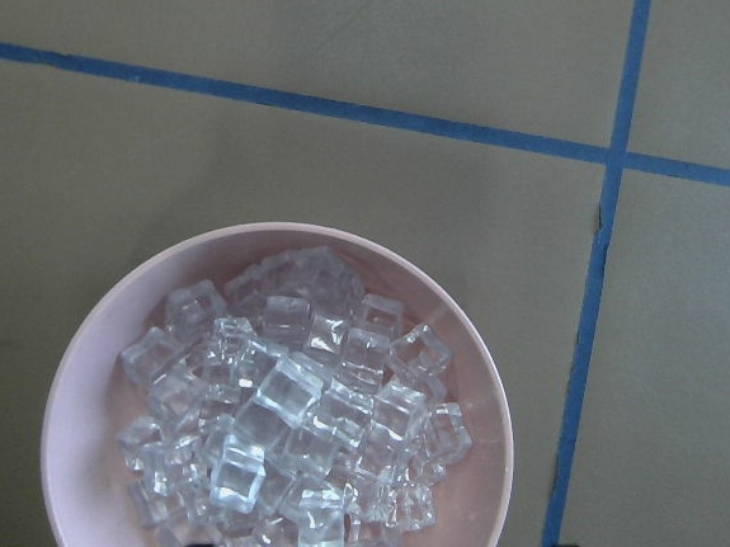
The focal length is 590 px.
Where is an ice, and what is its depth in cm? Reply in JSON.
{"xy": [239, 474], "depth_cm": 26.2}
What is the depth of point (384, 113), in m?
0.352
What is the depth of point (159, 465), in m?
0.292
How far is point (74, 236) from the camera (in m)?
0.350
